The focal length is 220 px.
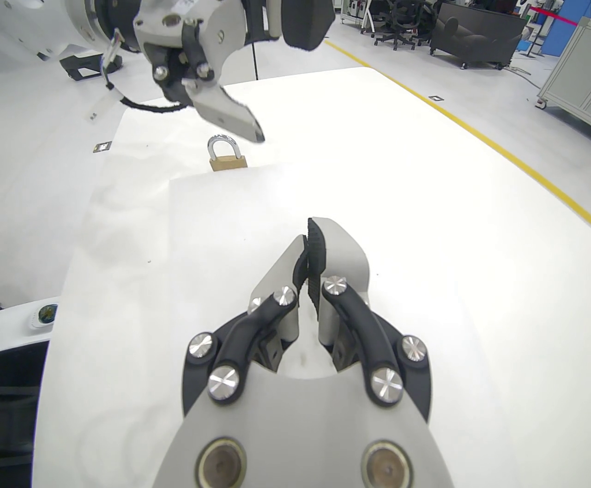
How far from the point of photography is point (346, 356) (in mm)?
77

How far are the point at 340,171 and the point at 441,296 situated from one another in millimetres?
191

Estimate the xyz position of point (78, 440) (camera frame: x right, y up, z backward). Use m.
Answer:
(-0.154, -0.148, -0.129)

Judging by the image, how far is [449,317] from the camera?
0.580 ft

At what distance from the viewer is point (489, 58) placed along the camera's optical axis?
8.946 ft

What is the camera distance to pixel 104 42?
0.498ft

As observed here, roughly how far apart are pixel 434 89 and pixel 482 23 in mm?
1377

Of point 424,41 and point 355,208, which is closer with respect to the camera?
point 355,208

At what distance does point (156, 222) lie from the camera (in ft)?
0.841

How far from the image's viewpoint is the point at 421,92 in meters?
2.168

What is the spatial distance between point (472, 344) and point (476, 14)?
162.11 inches

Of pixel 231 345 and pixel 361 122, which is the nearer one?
pixel 231 345

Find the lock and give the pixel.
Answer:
[226,156]

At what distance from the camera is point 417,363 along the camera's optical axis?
0.207 feet

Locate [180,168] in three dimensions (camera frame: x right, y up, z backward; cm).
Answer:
(-17.1, 9.3, -32.2)

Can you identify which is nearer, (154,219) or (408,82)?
(154,219)

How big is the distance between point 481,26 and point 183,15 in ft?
13.356

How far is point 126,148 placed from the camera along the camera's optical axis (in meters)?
0.369
